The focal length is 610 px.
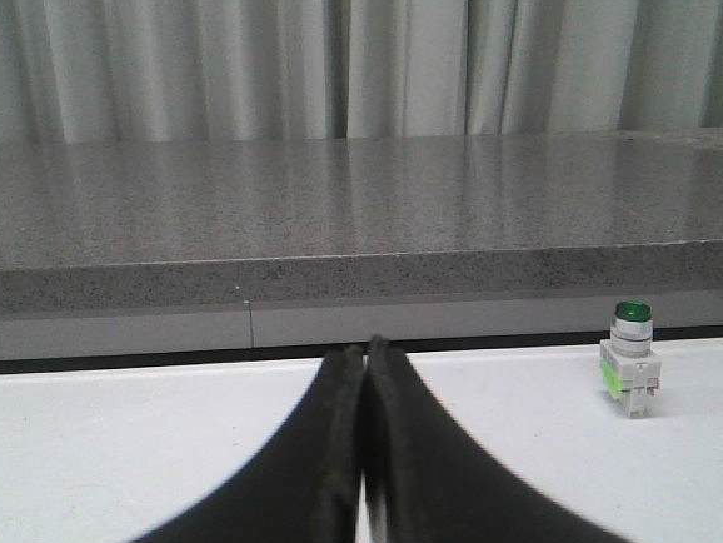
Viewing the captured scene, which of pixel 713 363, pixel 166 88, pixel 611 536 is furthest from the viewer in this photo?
pixel 166 88

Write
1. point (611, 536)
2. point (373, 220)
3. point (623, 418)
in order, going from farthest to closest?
1. point (373, 220)
2. point (623, 418)
3. point (611, 536)

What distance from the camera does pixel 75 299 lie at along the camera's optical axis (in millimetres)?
513

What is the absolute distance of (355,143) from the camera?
1038 millimetres

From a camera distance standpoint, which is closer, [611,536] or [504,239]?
[611,536]

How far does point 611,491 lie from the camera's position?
38.5cm

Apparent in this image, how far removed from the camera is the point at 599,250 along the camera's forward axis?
1.698 ft

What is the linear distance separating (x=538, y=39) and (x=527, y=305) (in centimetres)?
70.6

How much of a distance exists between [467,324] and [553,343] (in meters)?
0.083

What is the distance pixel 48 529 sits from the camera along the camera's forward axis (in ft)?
1.208

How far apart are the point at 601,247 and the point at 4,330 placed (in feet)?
1.670

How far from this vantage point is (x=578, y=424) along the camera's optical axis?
17.61 inches

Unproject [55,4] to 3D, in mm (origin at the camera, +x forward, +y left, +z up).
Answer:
(987, 495, 432)

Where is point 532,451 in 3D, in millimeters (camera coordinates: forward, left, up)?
(423, -116, -121)

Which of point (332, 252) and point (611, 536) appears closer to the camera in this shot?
point (611, 536)

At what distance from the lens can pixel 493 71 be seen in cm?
106.3

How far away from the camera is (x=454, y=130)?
109.4 centimetres

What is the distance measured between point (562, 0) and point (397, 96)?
0.334 meters

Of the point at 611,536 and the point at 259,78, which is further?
the point at 259,78

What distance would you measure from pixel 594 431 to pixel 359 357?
1.214 ft

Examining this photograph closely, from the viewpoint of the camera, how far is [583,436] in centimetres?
43.5

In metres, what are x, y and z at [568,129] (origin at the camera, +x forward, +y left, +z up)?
(1.163, -0.394, 0.271)

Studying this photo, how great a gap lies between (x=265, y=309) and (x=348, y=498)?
46.5 cm
